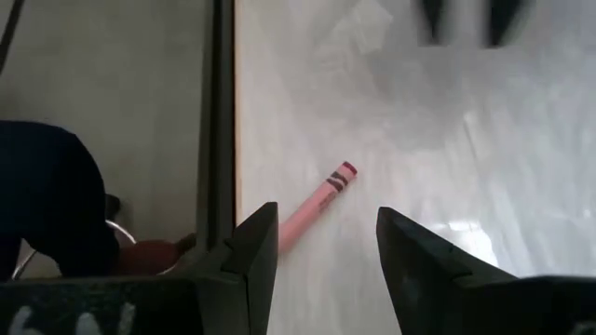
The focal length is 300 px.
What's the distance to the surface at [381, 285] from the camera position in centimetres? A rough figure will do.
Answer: 15 centimetres
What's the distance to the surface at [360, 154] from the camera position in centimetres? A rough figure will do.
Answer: 18 centimetres
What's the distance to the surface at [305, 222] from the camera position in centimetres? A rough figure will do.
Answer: 16 centimetres
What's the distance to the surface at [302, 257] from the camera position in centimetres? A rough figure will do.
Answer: 16 centimetres
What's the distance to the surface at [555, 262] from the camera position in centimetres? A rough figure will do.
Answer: 14 centimetres
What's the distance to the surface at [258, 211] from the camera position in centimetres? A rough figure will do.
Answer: 10 centimetres
